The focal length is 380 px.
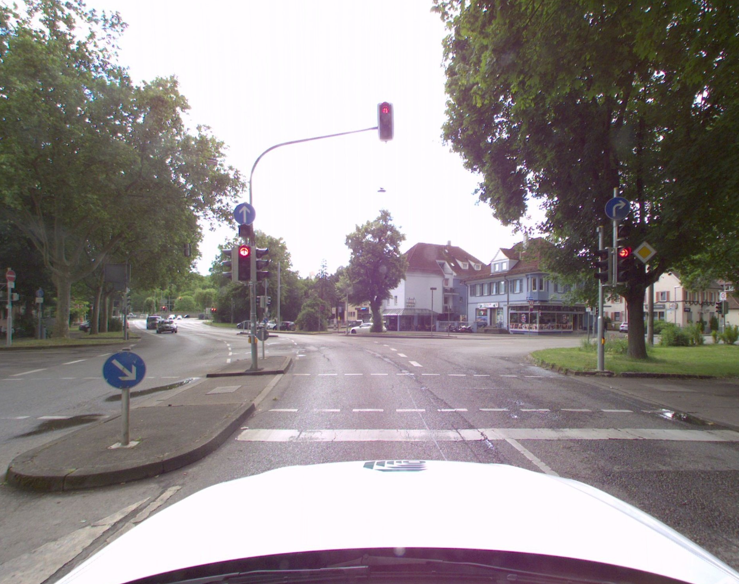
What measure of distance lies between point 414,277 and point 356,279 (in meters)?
22.2

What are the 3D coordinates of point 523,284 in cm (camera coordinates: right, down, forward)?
(1824, -89, 4443)

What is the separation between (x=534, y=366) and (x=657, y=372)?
3.44 meters

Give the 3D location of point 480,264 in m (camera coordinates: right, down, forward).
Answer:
(18.51, -4.46, 62.95)

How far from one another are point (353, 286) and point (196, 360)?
23729 millimetres

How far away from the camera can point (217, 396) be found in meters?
7.38

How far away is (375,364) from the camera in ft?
40.5

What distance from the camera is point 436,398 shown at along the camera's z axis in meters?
7.02

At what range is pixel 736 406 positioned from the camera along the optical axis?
630cm

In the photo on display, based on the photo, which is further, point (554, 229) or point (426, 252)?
point (426, 252)

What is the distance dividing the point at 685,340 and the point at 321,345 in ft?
78.2

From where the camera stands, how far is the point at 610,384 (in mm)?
8471

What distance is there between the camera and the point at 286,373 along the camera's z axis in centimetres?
1039

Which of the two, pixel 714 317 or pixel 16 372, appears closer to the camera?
pixel 16 372

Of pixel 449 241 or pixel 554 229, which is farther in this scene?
pixel 449 241

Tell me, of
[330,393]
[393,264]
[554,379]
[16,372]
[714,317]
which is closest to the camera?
[330,393]

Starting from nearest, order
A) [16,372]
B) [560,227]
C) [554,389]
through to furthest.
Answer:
[554,389] → [16,372] → [560,227]

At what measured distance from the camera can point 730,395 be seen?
743cm

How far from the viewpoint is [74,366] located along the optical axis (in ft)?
44.4

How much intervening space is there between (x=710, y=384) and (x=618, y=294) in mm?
4664

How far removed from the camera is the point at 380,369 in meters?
11.0

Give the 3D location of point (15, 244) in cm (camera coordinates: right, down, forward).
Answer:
(-2229, -288, 2560)

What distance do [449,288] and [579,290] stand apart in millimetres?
46240
